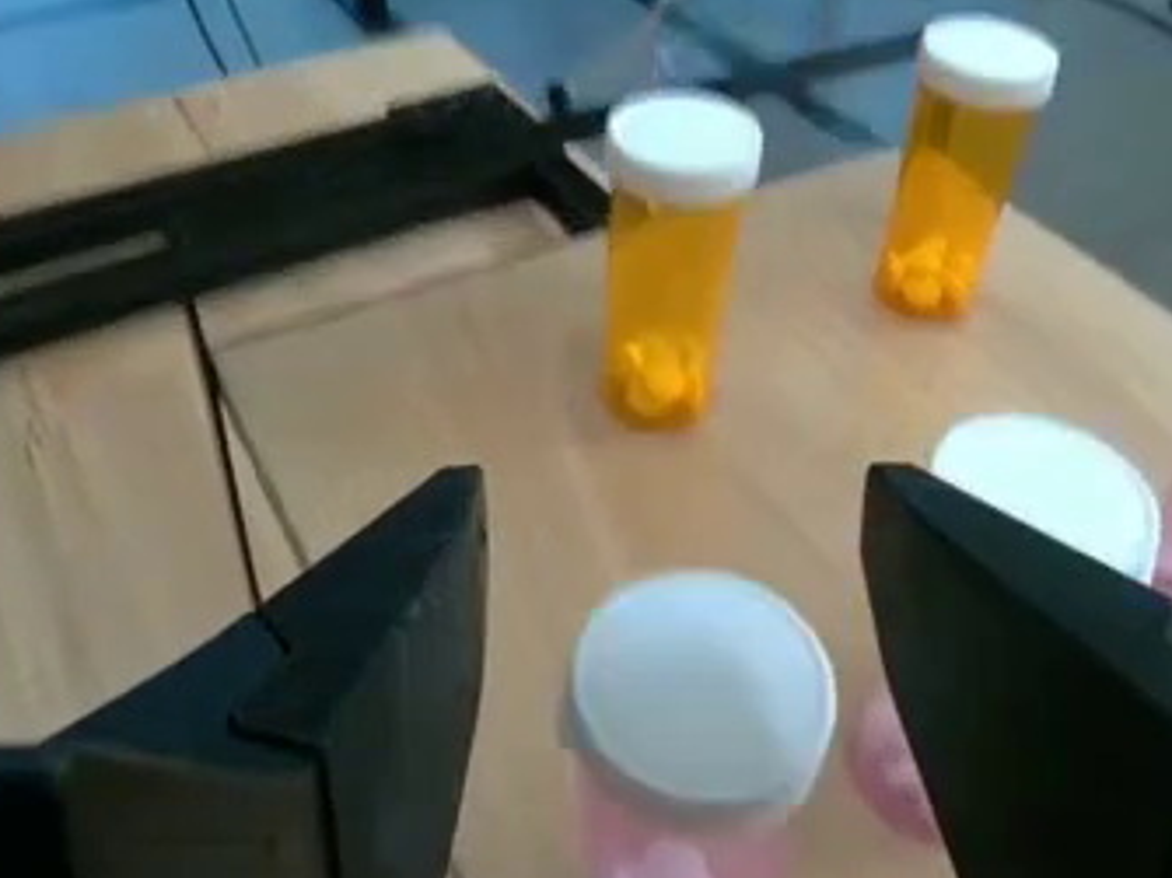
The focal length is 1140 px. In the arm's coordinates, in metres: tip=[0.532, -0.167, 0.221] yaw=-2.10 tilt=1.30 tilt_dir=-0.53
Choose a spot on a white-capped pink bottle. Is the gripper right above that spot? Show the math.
White-capped pink bottle: pixel (690, 757)
Where the gripper would land: (682, 608)
Offset right in the picture ~ 0.000 m
Offset up in the picture ~ -0.015 m
Picture right, in the arm's axes = (cos(yaw), sin(yaw)) = (cos(-2.10), sin(-2.10)) = (-0.505, -0.863)
Picture up, in the arm's axes = (-sin(yaw), cos(yaw)) = (0.863, -0.505)
Move = offset right * picture right + offset up * picture up = 0.000 * (-0.505, -0.863) + (-0.015) * (0.863, -0.505) = (-0.013, 0.008) m
Target = tip + move = (0.532, -0.167) + (-0.013, 0.008) = (0.519, -0.159) m
Distance to move = sqrt((-0.013)**2 + 0.008**2) = 0.015 m
Lined up (within 0.02 m)? 0.015 < 0.02, so yes
